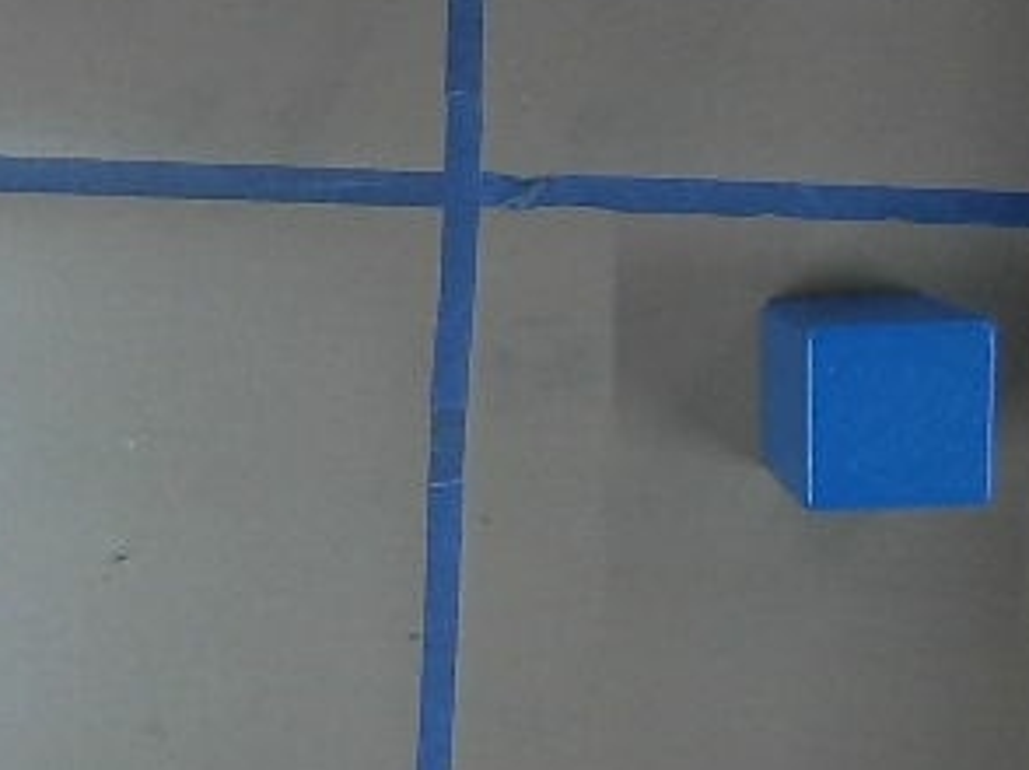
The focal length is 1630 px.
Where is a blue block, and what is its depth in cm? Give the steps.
Location: (880, 383)
Edges: (764, 402), (995, 402)
Apparent size = 995 − 764 = 231 px
True size ≈ 6.0 cm
Distance from the camera = focal length × true size ÷ apparent size = 1630 × 6.0 ÷ 231 = 42.3 cm
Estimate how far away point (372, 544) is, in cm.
46.7
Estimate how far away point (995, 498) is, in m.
0.468
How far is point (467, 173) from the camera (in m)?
0.450
